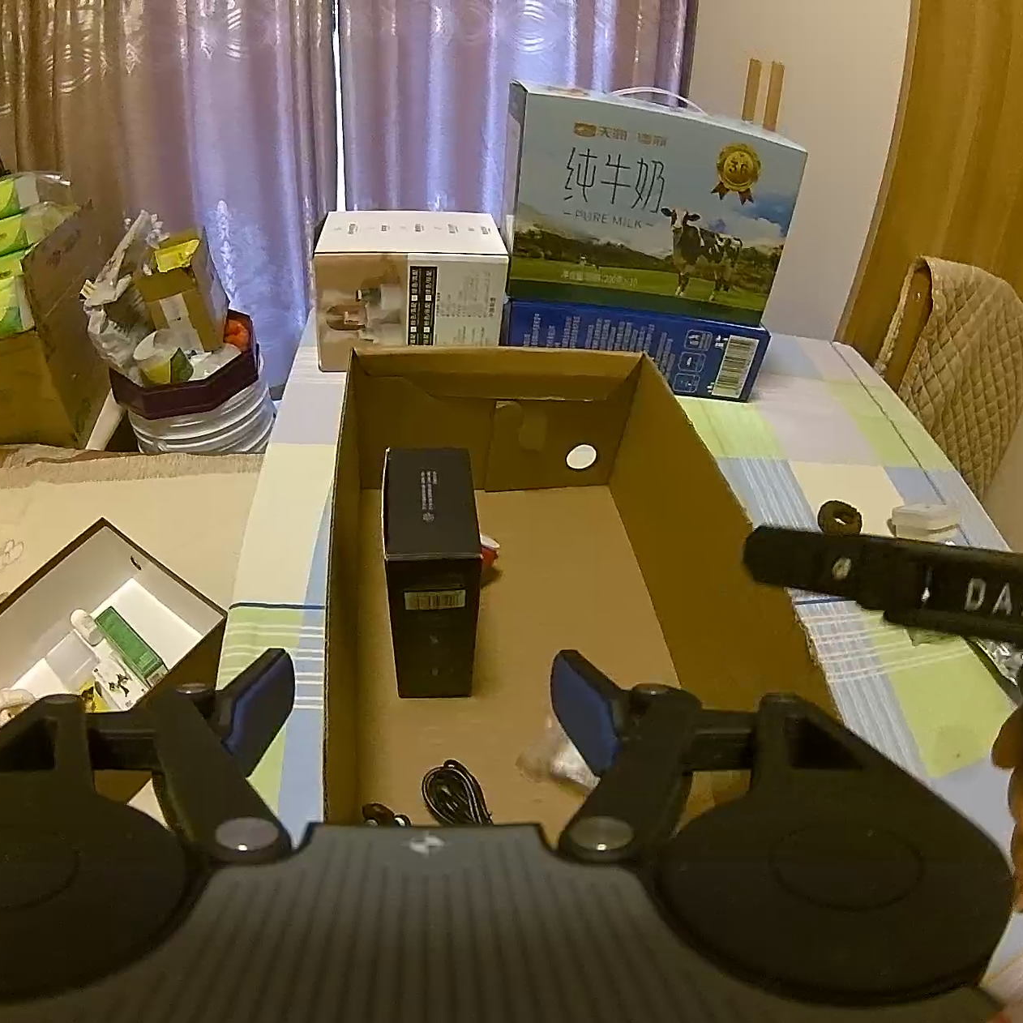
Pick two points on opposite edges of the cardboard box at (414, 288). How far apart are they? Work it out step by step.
Physical span ≈ 17.7 cm
Edges: (316, 292), (504, 285)
Apparent span = √((504 − 316)² + (292 − 285)²) = 188 px
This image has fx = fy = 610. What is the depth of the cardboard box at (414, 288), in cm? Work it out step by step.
Distance from the camera = focal length × physical span / apparent span = 610 × 17.7 / 188 = 57.4 cm
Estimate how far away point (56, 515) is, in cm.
82.9
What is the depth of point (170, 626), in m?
0.674
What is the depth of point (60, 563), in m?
0.631
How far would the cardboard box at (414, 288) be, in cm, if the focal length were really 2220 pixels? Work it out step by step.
Distance from the camera = focal length × physical span / apparent span = 2220 × 17.7 / 188 = 209.0 cm
